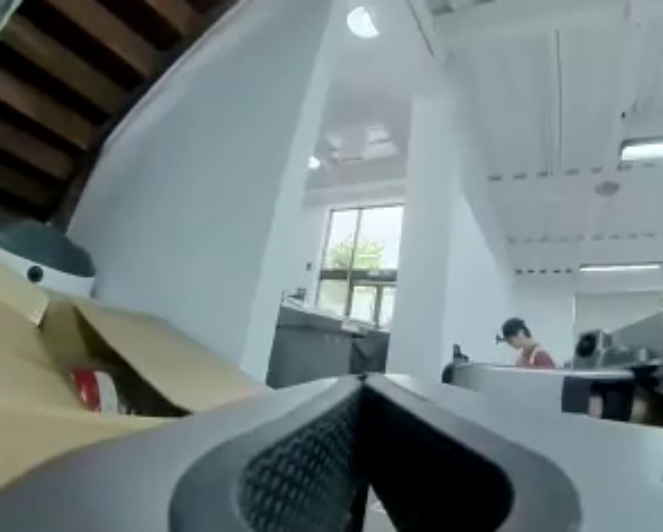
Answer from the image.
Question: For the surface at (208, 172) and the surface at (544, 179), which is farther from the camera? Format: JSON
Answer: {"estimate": "surface at (544, 179)"}

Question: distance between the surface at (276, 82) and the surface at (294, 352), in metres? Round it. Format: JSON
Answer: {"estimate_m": 0.9}

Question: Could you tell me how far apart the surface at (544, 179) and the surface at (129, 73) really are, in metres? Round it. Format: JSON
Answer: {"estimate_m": 3.3}

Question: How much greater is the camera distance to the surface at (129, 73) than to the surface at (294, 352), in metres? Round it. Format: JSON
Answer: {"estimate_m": 0.3}

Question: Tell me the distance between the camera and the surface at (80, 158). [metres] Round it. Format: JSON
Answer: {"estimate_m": 1.6}

